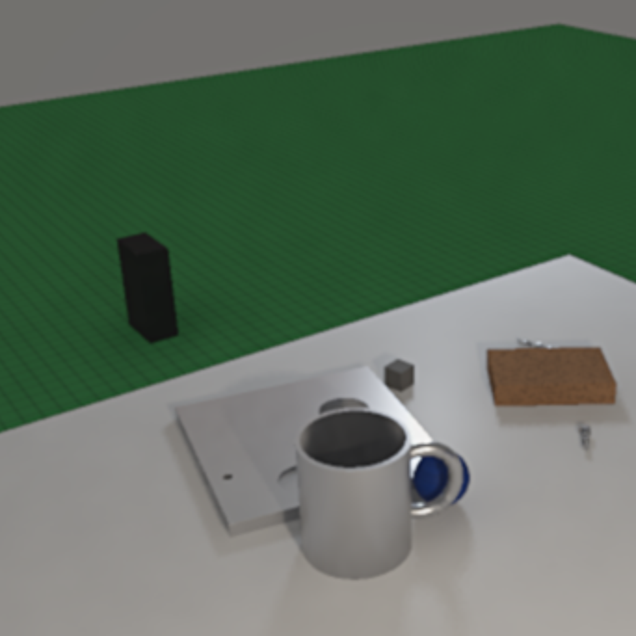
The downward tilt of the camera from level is 26°.
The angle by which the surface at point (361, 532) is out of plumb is 0°.
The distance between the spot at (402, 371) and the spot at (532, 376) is 11.5 cm.
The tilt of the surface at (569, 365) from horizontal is 0°.
